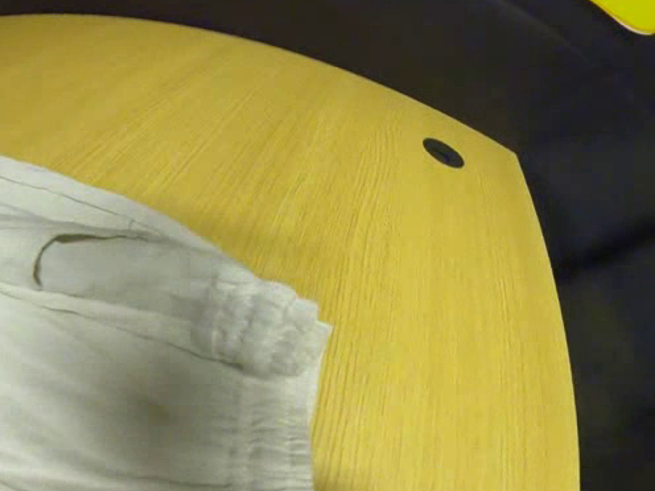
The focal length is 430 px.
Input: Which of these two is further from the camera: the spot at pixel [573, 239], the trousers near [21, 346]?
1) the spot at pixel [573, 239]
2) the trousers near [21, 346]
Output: 1
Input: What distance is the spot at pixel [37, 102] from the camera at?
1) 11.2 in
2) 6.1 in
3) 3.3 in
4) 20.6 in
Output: 1
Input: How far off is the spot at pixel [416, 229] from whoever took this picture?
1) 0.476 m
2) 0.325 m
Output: 2
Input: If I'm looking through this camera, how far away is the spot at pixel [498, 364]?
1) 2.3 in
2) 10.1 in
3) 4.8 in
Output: 2
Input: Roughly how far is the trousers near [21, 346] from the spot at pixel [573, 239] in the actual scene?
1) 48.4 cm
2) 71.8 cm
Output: 2
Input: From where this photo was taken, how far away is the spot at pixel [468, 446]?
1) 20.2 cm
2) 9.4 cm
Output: 1
